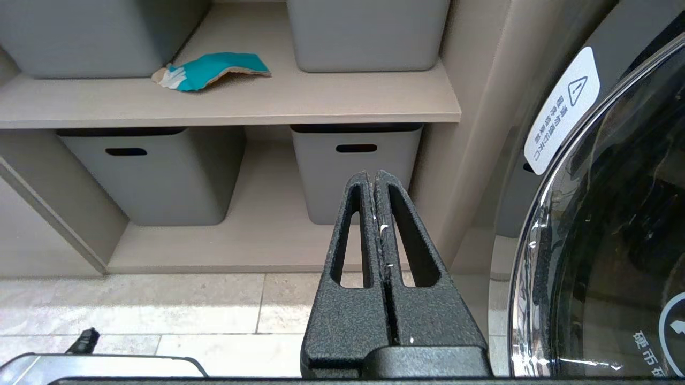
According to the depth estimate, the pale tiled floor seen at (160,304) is 77.9 centimetres from the camera.
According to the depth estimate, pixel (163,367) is 44.9 centimetres from the camera.
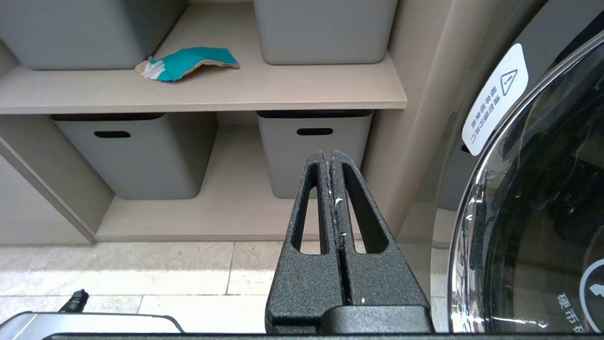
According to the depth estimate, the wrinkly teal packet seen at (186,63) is 54.7 centimetres from the camera.
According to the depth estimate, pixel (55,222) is 72.1 centimetres from the camera.
